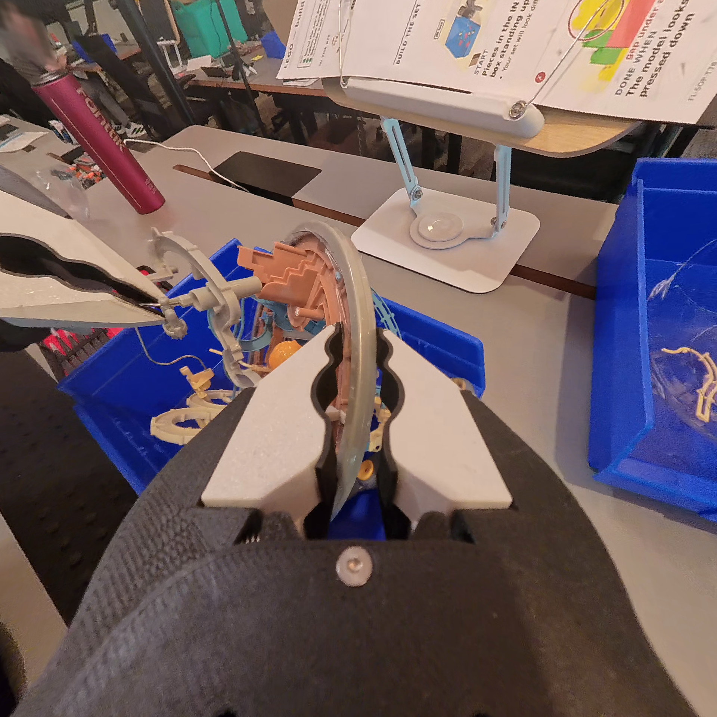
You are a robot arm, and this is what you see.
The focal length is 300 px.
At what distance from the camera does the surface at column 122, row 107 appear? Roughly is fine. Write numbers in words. twelve feet
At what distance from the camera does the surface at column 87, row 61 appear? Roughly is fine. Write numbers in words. ten feet
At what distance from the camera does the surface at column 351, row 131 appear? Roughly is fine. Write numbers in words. seven feet
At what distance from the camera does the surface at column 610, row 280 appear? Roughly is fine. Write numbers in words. one foot
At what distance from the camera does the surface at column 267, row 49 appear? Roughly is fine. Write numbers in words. seven feet
